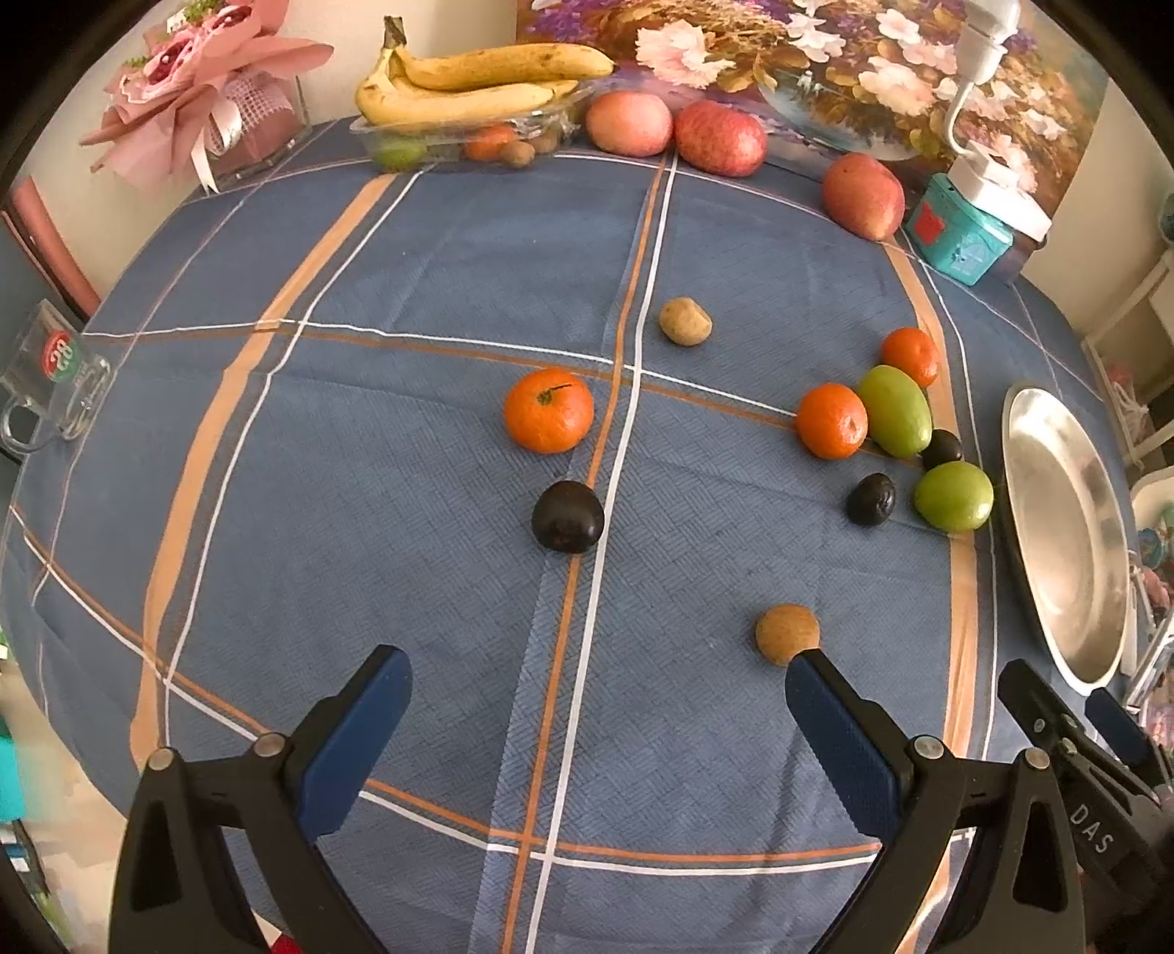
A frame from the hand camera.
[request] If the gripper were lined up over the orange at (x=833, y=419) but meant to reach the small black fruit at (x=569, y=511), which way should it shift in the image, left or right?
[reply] Left
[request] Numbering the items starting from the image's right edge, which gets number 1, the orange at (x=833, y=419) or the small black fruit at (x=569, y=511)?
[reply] The orange
